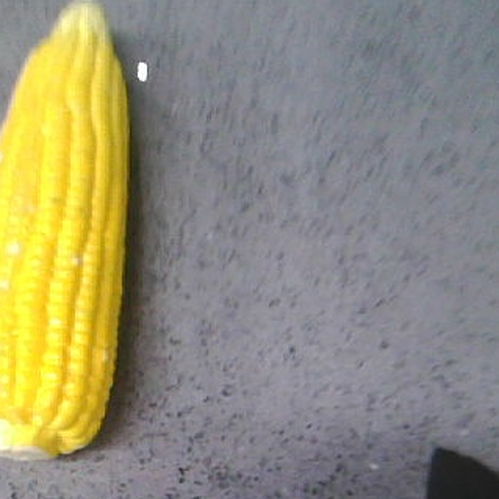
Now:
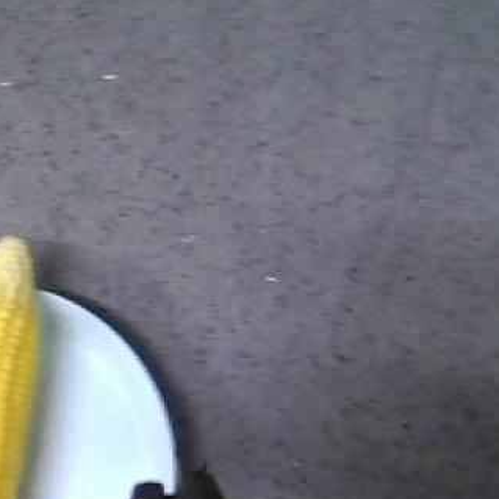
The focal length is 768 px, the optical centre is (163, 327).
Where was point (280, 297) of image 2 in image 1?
out of view
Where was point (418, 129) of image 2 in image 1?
out of view
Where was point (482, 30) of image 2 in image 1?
out of view
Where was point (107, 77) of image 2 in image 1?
out of view
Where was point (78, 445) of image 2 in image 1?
out of view
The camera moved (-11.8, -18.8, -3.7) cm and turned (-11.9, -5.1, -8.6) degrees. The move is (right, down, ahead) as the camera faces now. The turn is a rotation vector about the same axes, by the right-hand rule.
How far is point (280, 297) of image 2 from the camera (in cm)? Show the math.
Same point in image 1: out of view, so can't triangulate
Depth by eye ≈ 34.7 cm
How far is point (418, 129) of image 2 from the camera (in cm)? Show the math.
Same point in image 1: out of view, so can't triangulate
Depth by eye ≈ 35.7 cm
